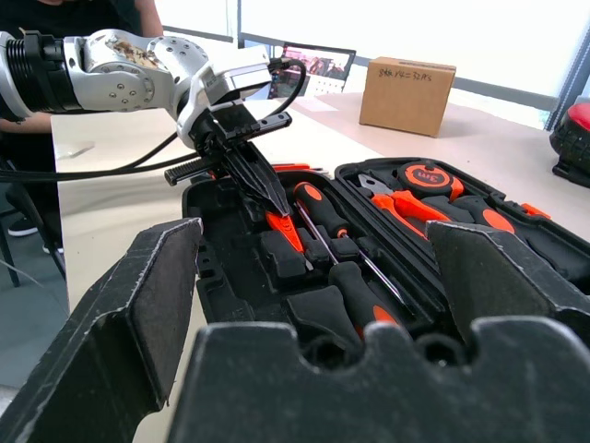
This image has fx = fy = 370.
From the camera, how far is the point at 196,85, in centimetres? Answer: It's roughly 27.7 cm from the lens.
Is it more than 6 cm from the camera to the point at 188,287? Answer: Yep.
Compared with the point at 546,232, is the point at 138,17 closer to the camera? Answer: Nope.
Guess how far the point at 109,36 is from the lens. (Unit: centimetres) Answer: Around 29.7 cm.
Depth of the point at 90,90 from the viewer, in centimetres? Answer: About 29.6 cm.
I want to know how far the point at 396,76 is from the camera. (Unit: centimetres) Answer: Around 56.3 cm.
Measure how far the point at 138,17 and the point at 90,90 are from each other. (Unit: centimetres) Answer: It comes to 71.3 cm.
